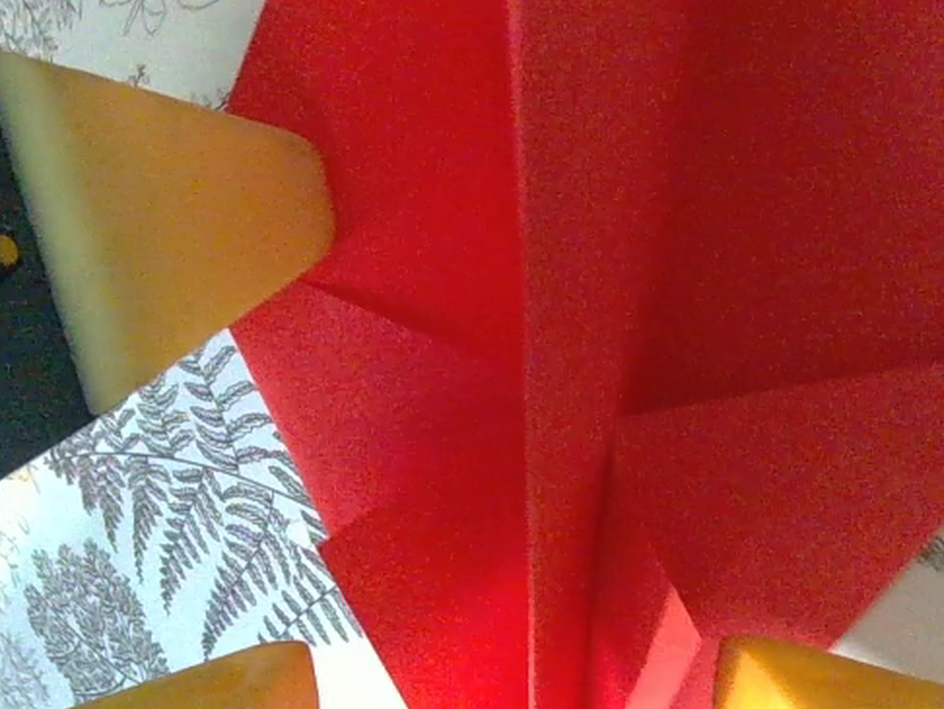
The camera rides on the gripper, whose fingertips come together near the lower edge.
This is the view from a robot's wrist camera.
Query: How far to the left or right of where the gripper is pointing is the red paper seen at <715, 269>? No need to be exact.
Result: Roughly 26 mm right for the red paper seen at <715, 269>.
Query: Project the fingertip-to-red paper seen at <715, 269> vector onto the approach axis: how long is it? No need to be exact.
Result: Looks like 27 mm.
Query: What's the image-vertical offset of the red paper seen at <715, 269> from the gripper's line in the wrist camera? No need to be exact.
Result: That's 44 mm up, gripper frame.
